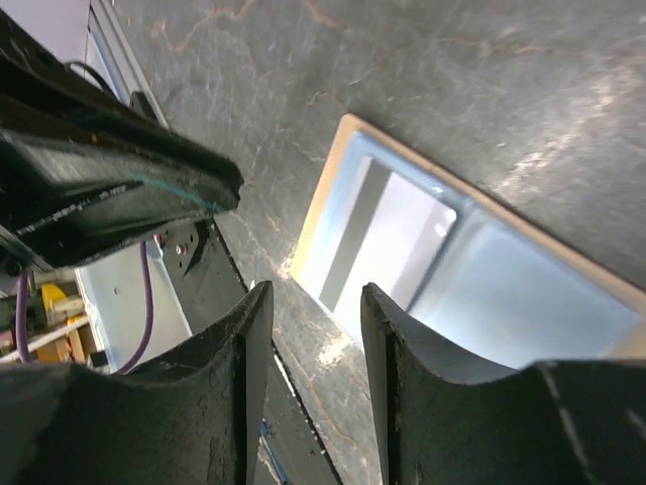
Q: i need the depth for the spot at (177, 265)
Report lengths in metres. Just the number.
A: 0.383
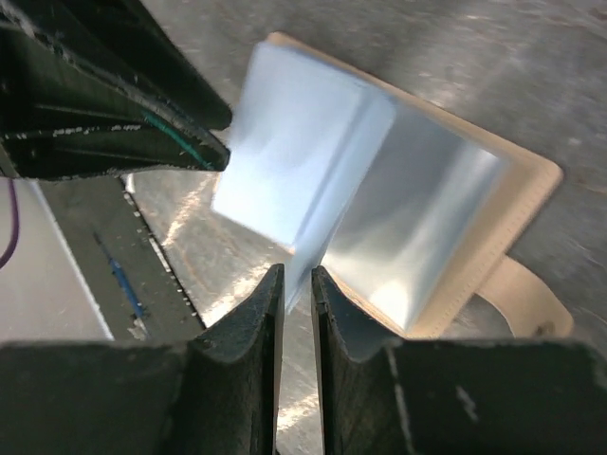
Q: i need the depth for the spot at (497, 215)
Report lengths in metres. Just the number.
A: 0.150
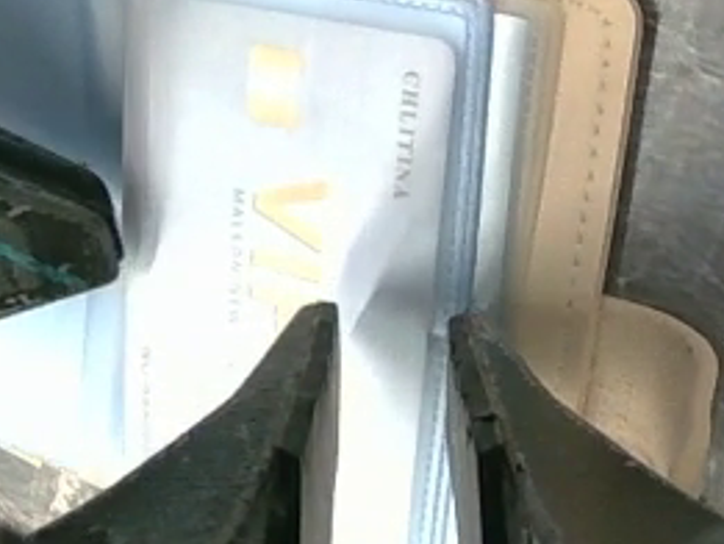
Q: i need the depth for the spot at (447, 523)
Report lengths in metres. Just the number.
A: 0.164
